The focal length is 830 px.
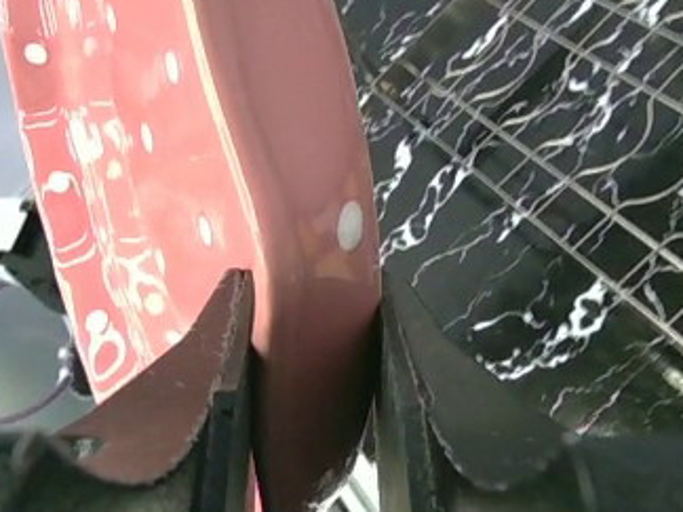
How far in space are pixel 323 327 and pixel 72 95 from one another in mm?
168

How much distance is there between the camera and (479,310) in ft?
1.931

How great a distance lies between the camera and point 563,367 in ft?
1.766

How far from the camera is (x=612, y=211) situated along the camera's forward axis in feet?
1.858

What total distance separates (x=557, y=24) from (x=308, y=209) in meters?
0.614

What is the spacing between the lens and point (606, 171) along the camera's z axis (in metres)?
0.584

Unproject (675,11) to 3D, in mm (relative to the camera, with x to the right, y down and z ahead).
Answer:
(253, -185, 610)

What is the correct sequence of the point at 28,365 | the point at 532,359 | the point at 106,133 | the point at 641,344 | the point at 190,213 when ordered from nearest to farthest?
the point at 190,213 < the point at 106,133 < the point at 641,344 < the point at 532,359 < the point at 28,365

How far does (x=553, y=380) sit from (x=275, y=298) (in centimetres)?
45.9

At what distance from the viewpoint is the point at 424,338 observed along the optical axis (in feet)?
0.348

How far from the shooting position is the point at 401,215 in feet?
2.182

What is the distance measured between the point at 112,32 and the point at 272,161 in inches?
5.26

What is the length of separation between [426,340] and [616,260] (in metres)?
0.477

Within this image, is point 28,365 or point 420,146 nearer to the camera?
point 420,146

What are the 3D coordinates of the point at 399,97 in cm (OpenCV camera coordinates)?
(5.1, -14.1, 72.6)

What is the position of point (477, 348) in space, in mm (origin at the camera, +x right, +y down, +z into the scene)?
(93, 63, 577)

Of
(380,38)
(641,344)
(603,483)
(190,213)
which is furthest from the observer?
(380,38)

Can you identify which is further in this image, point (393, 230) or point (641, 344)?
point (393, 230)

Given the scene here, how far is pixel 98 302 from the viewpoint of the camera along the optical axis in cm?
25.8

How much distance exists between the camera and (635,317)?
1.732 feet

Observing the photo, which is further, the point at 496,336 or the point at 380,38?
the point at 380,38

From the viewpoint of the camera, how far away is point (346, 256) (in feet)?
0.377
